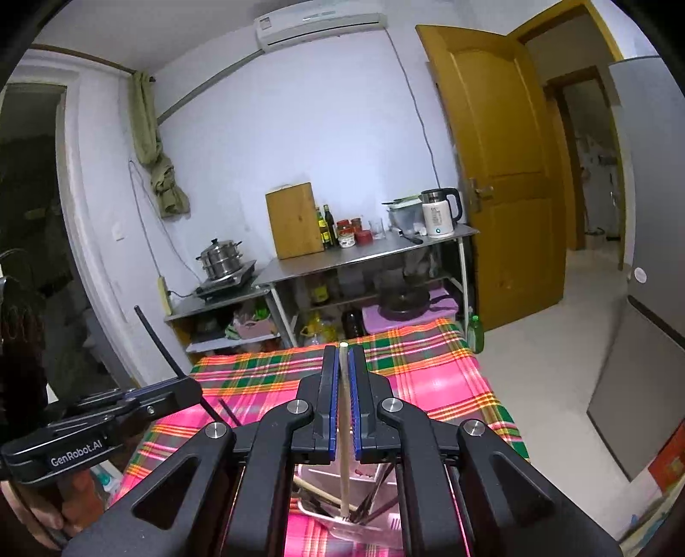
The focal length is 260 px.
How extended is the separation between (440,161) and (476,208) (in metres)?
0.468

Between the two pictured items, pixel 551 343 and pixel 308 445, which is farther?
pixel 551 343

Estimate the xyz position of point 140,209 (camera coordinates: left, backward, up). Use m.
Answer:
(1.215, -1.218, 0.475)

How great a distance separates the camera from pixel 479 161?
1.153m

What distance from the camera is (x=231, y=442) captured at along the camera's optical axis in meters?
0.063

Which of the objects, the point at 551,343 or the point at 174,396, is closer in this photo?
the point at 174,396

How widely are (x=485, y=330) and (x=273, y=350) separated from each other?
132.7 cm

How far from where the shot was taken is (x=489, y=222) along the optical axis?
4.155 ft

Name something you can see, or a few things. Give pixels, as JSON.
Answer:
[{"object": "pale wooden chopstick", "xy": [344, 428]}]

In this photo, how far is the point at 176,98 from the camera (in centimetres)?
121.9

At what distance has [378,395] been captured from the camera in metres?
0.088

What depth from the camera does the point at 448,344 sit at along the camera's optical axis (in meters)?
0.535

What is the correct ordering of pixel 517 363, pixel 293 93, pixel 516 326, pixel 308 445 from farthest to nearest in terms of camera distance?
pixel 516 326 > pixel 293 93 > pixel 517 363 > pixel 308 445

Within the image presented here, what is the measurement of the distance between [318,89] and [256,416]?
173.4cm

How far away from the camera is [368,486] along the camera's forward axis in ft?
0.667

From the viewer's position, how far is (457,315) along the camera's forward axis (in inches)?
55.17

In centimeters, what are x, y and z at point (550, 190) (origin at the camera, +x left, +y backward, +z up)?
(-134.1, -119.8, 62.0)

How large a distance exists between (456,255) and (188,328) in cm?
172.3
